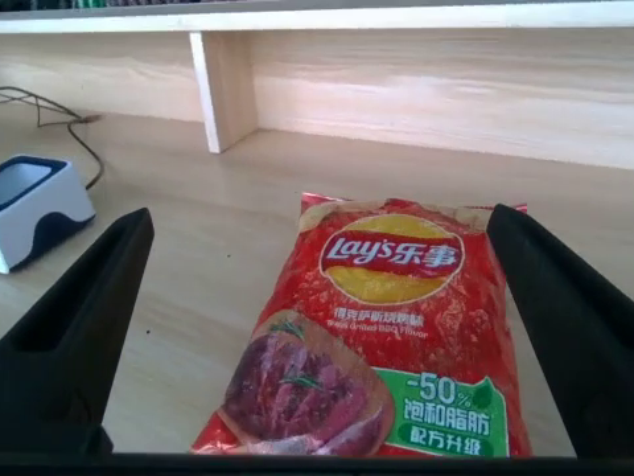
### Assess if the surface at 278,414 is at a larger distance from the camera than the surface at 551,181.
No

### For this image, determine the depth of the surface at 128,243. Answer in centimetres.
9.8 centimeters

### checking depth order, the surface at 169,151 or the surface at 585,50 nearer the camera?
The surface at 585,50

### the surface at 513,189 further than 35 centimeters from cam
Yes

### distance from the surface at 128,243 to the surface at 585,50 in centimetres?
46.8 centimeters

